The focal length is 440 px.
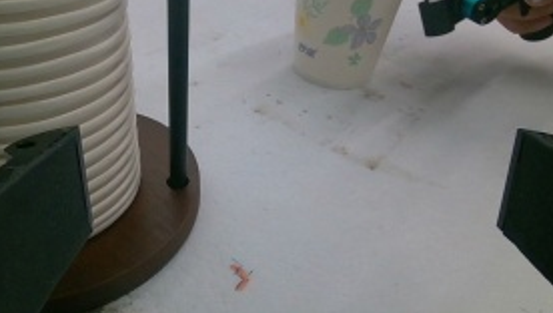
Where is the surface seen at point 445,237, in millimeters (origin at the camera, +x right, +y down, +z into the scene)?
(69, 33, 182)

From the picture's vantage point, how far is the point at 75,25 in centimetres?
10.5

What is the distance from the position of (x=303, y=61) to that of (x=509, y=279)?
16.4 centimetres

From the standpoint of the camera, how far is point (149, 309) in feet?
0.456

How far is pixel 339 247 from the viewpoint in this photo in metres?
0.170

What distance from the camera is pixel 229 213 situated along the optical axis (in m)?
0.177

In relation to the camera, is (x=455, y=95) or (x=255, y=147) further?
(x=455, y=95)

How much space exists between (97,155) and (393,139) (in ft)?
0.518

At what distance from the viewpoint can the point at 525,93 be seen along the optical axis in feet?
0.989

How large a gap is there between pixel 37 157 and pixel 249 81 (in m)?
0.203

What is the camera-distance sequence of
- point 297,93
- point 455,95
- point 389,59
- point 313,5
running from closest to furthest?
point 313,5 < point 297,93 < point 455,95 < point 389,59

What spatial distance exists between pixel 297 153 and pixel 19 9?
0.143 meters

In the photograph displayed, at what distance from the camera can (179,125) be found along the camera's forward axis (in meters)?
0.152

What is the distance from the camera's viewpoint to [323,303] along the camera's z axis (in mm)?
150

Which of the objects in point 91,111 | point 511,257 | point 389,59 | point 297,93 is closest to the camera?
point 91,111

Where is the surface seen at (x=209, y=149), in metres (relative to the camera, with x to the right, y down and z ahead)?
(-0.033, -0.004, 0.209)

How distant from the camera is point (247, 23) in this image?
0.346 meters

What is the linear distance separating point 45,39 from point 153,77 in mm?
161

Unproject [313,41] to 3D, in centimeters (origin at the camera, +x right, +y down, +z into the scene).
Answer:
(2.2, -6.8, 25.7)

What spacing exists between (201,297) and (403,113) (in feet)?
0.551

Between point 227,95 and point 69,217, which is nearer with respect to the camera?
point 69,217

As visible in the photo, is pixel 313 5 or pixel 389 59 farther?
pixel 389 59

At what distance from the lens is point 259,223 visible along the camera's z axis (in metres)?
0.175
